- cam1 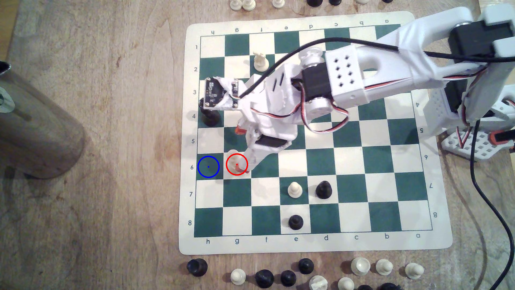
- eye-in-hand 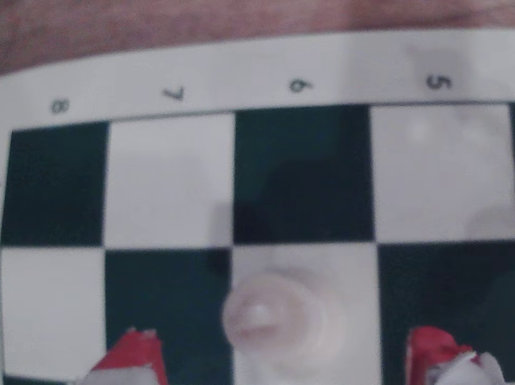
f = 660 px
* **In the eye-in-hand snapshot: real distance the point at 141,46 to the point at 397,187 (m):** 0.088
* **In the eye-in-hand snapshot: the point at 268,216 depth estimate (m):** 0.174
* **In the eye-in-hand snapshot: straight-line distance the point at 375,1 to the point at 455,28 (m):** 0.025
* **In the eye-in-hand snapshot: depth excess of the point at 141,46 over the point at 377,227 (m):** 0.026
